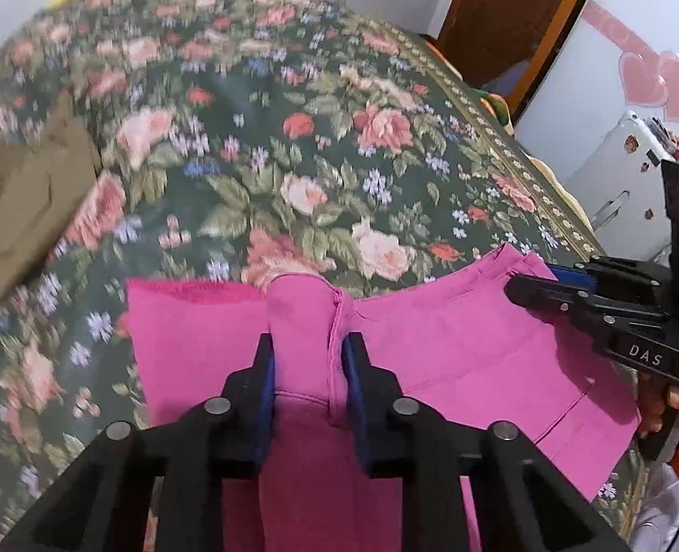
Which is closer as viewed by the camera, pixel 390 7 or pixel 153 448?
pixel 153 448

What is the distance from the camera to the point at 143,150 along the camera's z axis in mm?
197

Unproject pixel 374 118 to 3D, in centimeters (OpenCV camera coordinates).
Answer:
(3.4, -14.4, 27.9)

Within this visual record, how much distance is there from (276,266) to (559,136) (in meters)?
1.393

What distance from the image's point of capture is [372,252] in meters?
0.224

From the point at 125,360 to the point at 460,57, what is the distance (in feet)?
7.861

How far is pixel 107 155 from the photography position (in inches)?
7.96

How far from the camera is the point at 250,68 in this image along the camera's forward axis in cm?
25.6

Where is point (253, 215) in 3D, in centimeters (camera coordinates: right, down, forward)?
(-5.5, -3.8, 20.2)

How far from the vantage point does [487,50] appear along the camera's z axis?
5.147 feet

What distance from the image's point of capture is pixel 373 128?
0.898 ft

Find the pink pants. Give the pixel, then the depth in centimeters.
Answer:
(444, 344), 15.9 centimeters

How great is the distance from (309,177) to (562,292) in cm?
19.4

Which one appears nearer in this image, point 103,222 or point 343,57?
point 103,222

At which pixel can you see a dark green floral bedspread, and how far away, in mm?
(256, 140), 240 mm

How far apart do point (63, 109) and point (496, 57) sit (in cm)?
218.8

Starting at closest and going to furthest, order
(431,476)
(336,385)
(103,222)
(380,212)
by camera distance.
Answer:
(431,476), (336,385), (103,222), (380,212)

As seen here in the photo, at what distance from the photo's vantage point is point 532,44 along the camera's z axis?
130.5 cm

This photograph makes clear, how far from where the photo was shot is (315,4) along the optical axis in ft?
1.297

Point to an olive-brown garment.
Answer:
[4, 226]
